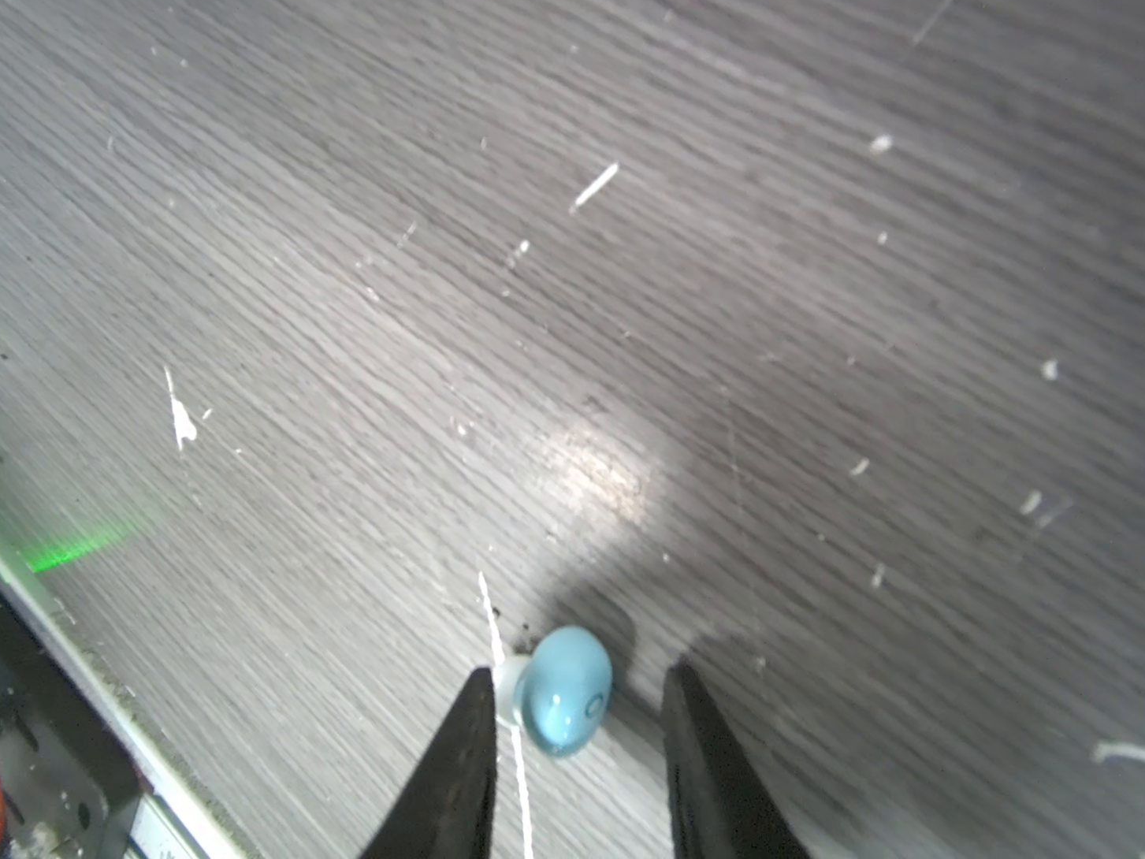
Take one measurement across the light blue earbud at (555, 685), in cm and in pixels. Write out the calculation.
Real span ≈ 1.6 cm
Edges: (523, 669), (605, 711)
Span in pixels = √((605 - 523)² + (711 - 669)²) = 92 px
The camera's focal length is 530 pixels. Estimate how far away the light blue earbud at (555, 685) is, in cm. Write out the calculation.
Depth = focal length × real span / span in pixels = 530 × 1.6 / 92 = 9.2 cm
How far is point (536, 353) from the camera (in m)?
0.10
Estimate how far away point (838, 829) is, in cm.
8.9
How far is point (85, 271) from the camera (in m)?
0.15
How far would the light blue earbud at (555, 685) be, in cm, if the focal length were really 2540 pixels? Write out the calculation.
Depth = focal length × real span / span in pixels = 2540 × 1.6 / 92 = 44.2 cm
